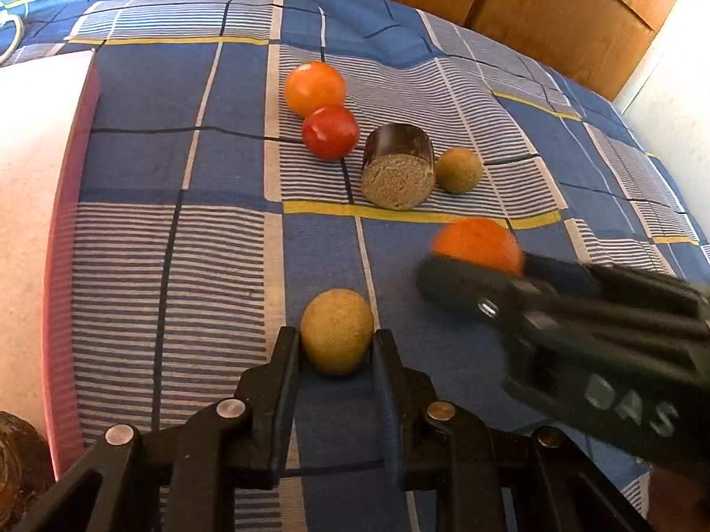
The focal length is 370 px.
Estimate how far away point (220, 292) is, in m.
0.128
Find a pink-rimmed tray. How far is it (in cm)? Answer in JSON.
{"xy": [65, 246], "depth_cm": 10.6}
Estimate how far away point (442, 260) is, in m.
0.126
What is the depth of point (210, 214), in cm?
14.8
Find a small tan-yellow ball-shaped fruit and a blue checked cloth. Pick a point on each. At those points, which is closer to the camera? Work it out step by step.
Small tan-yellow ball-shaped fruit: pixel (336, 330), depth ≈ 11.1 cm
Blue checked cloth: pixel (229, 109), depth ≈ 19.1 cm
Depths: 11.1 < 19.1
Closer: small tan-yellow ball-shaped fruit
